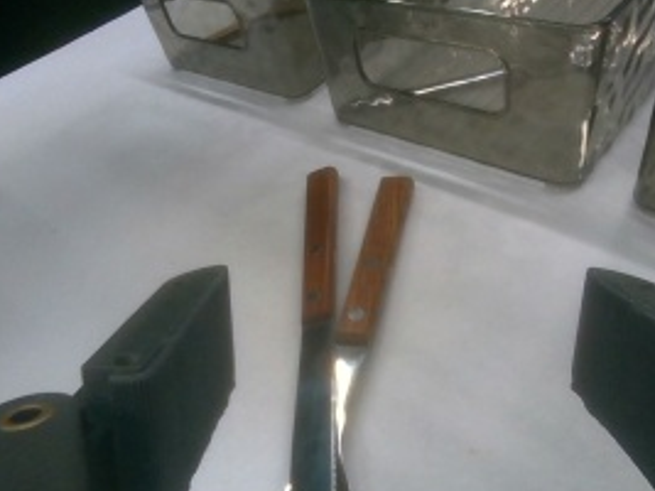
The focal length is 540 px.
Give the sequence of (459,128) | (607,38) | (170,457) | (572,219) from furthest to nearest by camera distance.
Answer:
(459,128), (572,219), (607,38), (170,457)

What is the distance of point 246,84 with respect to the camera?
1.233ft

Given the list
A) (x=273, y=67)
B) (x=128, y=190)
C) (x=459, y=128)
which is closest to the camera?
(x=459, y=128)

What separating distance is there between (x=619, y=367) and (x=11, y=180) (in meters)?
0.380

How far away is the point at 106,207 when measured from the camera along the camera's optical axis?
313 millimetres

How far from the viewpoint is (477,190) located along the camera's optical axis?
25.3 cm

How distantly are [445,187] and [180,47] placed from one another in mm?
247

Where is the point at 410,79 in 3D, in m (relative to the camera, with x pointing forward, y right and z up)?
(0.263, 0.041, 0.081)

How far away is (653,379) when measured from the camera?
0.075 meters

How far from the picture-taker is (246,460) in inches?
7.17

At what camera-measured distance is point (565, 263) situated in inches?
8.29

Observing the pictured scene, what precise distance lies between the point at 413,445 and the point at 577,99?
0.483 ft

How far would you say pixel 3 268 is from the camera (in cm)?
29.2

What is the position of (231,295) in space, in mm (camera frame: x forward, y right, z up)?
(241, -42, -23)

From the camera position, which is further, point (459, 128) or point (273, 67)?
point (273, 67)

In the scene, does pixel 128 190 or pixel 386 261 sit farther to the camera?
pixel 128 190

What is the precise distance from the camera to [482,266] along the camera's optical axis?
0.721 feet

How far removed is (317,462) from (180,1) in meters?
0.318

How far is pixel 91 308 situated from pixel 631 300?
23.6 centimetres

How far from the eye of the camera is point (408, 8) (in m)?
0.232

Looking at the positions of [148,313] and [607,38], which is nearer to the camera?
[148,313]

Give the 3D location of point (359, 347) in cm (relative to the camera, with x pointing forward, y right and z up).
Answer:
(19.4, 1.2, -3.7)

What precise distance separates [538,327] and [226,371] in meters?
0.137
